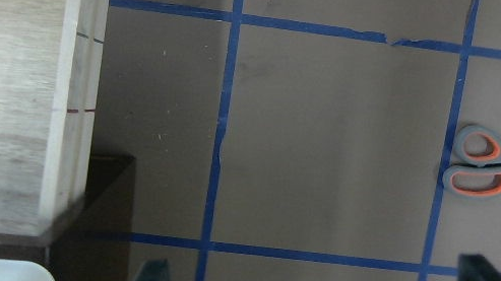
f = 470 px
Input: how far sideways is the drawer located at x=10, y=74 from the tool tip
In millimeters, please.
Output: 211 millimeters to the left.
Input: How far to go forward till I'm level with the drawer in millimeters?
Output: About 195 millimeters.
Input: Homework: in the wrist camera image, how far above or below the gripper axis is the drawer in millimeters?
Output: 54 millimeters up.
